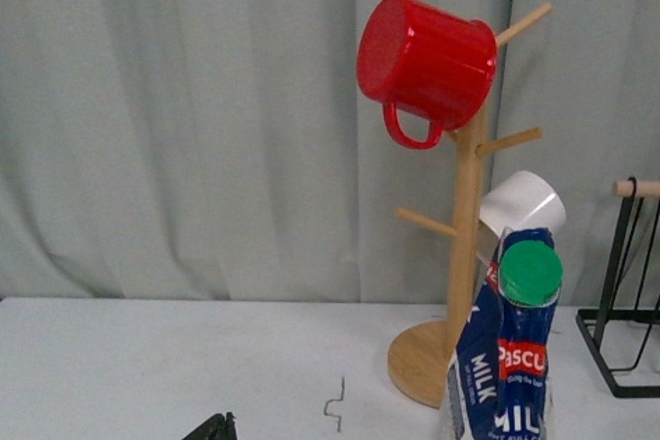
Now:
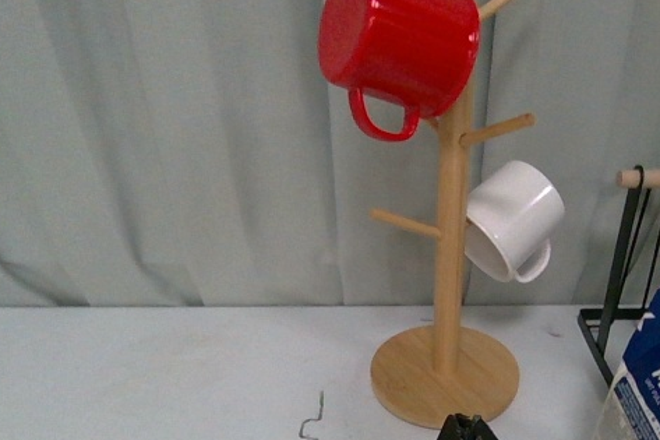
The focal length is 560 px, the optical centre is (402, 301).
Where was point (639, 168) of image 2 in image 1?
[633, 179]
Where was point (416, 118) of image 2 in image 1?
[439, 129]
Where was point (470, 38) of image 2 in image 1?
[489, 63]
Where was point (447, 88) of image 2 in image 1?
[467, 105]
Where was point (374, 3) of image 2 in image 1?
[410, 32]
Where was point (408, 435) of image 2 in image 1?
[422, 414]
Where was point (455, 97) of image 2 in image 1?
[474, 112]
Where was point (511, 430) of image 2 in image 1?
hidden
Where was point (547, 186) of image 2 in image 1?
[551, 194]
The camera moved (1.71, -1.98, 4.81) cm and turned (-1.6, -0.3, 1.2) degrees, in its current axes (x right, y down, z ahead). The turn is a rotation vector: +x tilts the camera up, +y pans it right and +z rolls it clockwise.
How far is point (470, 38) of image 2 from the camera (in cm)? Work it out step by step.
In image 1: (489, 63)
Lens distortion: small
With the camera's turn undone = (489, 63) rotated by (1.6, 0.3, -1.2) degrees = (488, 42)
Shift in x = 488 − 470 = 18 px
Pixels from centre = 488 − 402 = 86 px
Depth = (focal length × move right − pixels from centre × move ahead) / shift = (560 × 1.71 − 86 × 4.81) / 18 = (957.6 − 413.66) / 18 = 543.94 / 18 = 30.2 cm
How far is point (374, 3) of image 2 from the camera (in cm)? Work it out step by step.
In image 1: (410, 32)
Lens distortion: small
With the camera's turn undone = (410, 32) rotated by (1.6, 0.3, -1.2) degrees = (407, 12)
Shift in x = 407 − 374 = 33 px
Pixels from centre = 407 − 402 = 5 px
Depth = (focal length × move right − pixels from centre × move ahead) / shift = (560 × 1.71 − 5 × 4.81) / 33 = (957.6 − 24.05) / 33 = 933.55 / 33 = 28.3 cm
